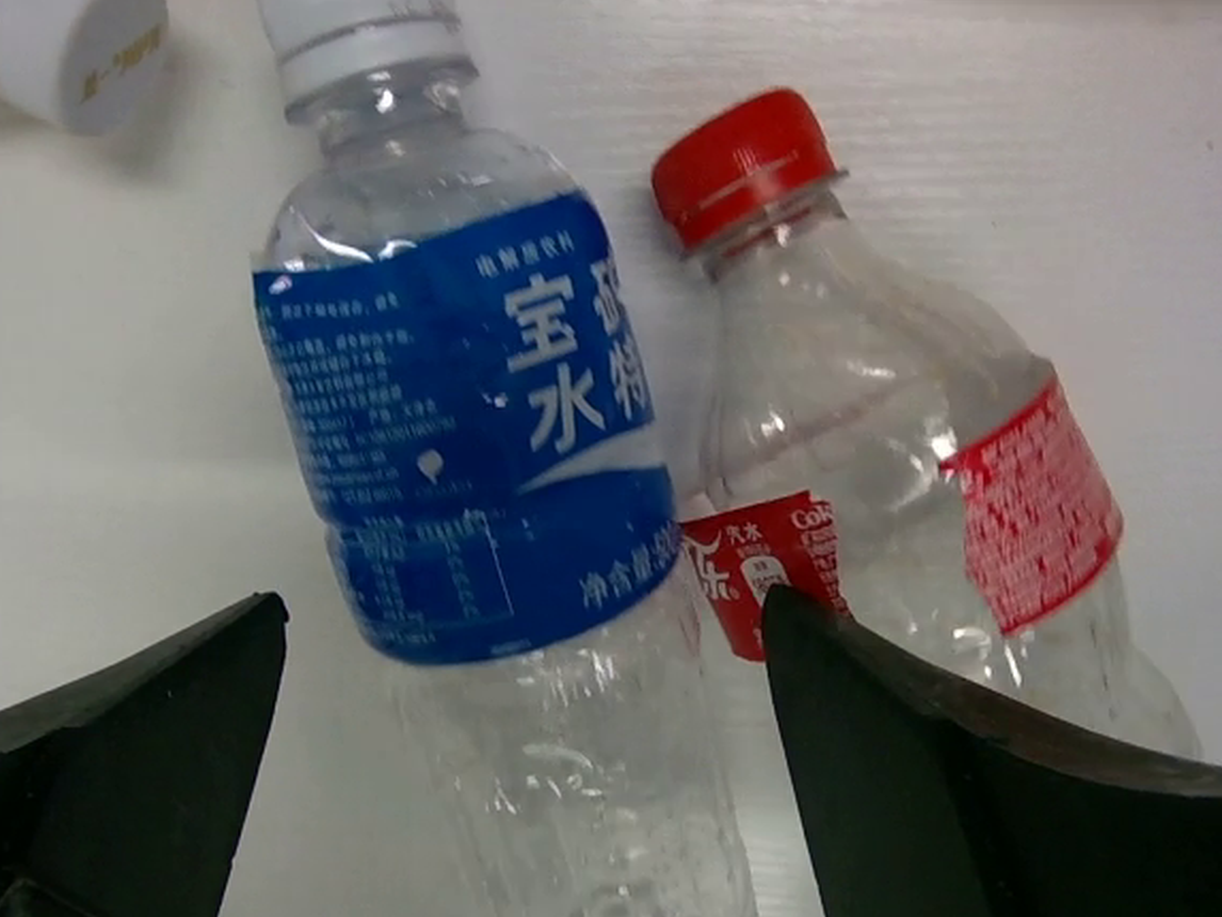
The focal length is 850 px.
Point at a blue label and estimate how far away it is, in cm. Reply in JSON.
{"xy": [455, 367], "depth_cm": 12.3}
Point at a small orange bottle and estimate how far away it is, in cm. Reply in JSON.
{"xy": [71, 52], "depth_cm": 12.9}
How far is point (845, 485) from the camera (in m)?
0.134
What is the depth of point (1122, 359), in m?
0.174
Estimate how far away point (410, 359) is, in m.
0.124
